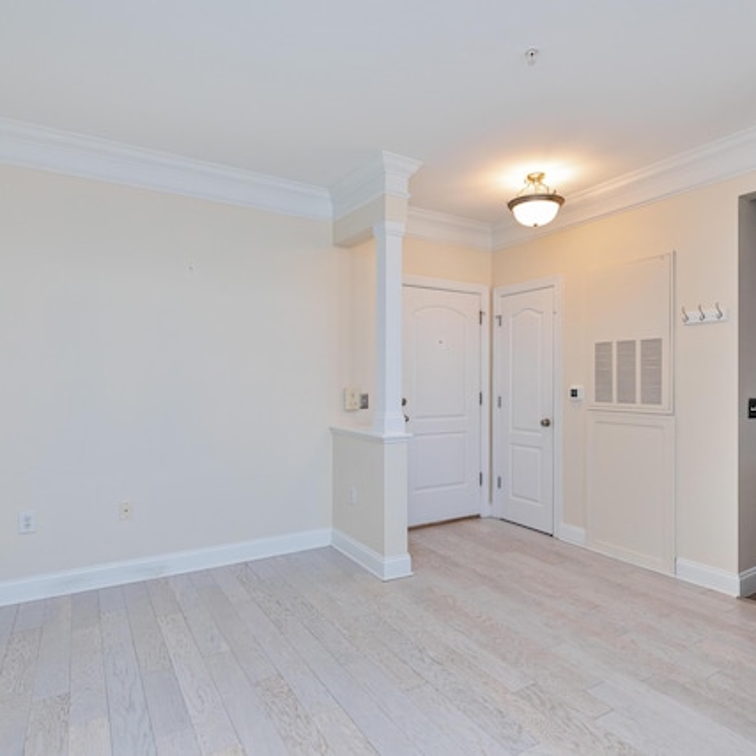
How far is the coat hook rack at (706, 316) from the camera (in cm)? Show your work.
Opposite edges: (680, 316), (726, 311)
True size ≈ 28.8 cm
Size in the image = √((726 - 680)² + (316 - 311)²) = 46 px
Focal length ≈ 520 px
Depth = focal length × true size / size in the image = 520 × 28.8 / 46 = 325.6 cm
